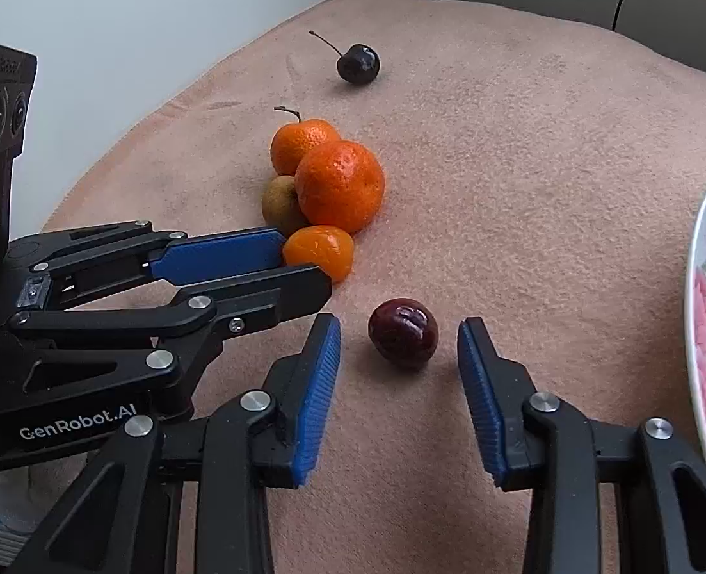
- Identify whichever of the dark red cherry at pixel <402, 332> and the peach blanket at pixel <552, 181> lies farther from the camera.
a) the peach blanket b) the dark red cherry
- a) the peach blanket
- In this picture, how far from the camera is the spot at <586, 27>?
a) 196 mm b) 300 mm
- a) 196 mm
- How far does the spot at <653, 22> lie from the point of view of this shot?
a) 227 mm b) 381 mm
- a) 227 mm
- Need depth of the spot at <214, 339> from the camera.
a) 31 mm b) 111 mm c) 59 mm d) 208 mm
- b) 111 mm
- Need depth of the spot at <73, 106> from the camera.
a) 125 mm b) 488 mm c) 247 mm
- c) 247 mm
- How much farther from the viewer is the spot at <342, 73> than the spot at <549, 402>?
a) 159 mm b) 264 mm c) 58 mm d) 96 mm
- a) 159 mm
